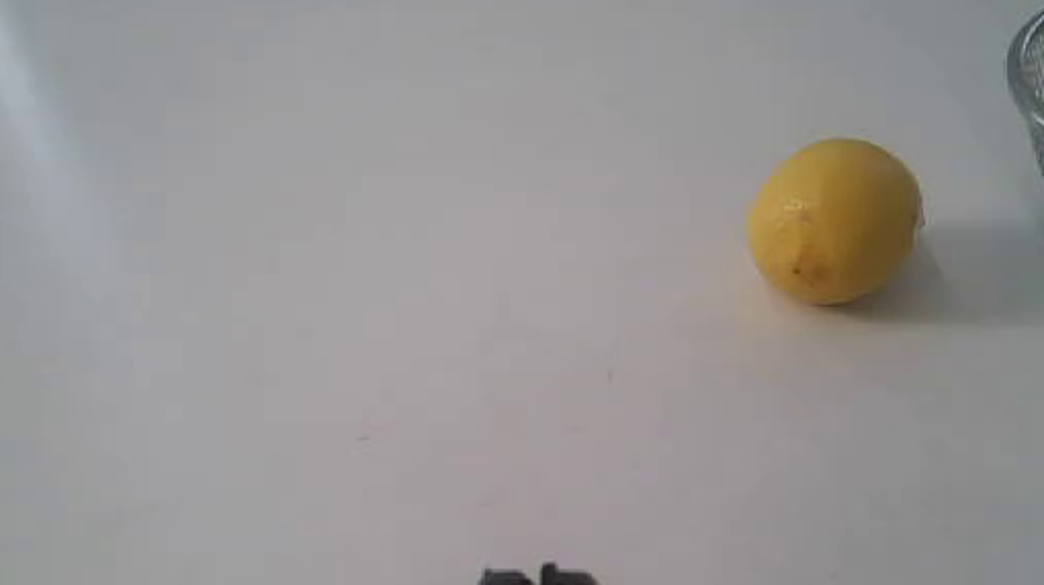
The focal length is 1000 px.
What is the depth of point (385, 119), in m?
0.497
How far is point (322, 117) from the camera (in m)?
0.500
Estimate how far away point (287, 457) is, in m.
0.320
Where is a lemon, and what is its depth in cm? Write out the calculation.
Location: (836, 219)
Opposite edges: (796, 300), (874, 144)
Apparent size = √((874 - 796)² + (300 - 144)²) = 174 px
True size ≈ 5.8 cm
Depth = focal length × true size / apparent size = 1000 × 5.8 / 174 = 33.3 cm
